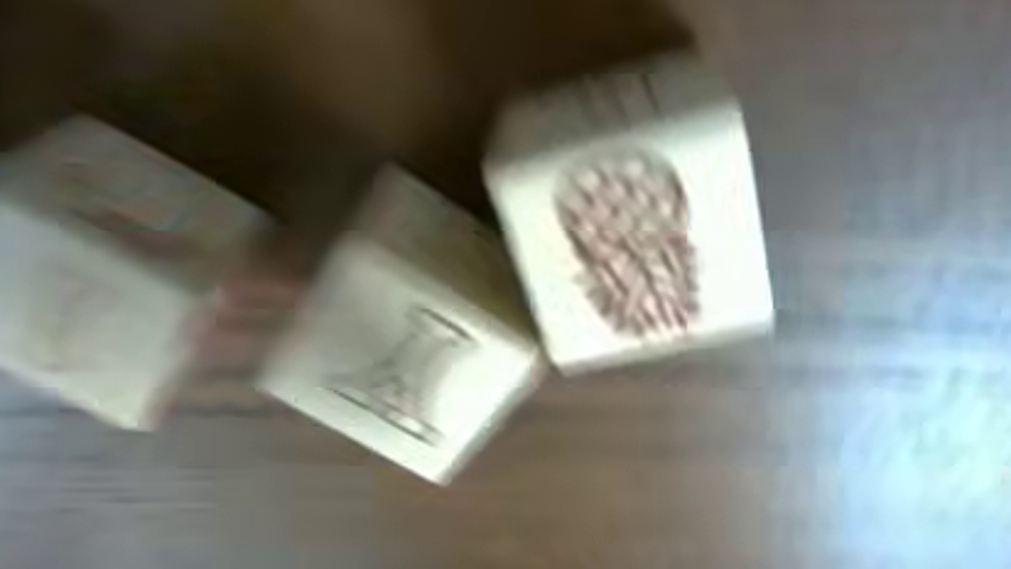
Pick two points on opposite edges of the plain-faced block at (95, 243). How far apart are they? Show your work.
True span ≈ 4.0 cm
Edges: (27, 380), (145, 145)
Span in pixels = sqrt((145 - 27)^2 + (380 - 145)^2) = 263 px
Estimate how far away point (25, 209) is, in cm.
10.5
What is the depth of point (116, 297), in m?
0.111
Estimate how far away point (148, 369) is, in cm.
11.5
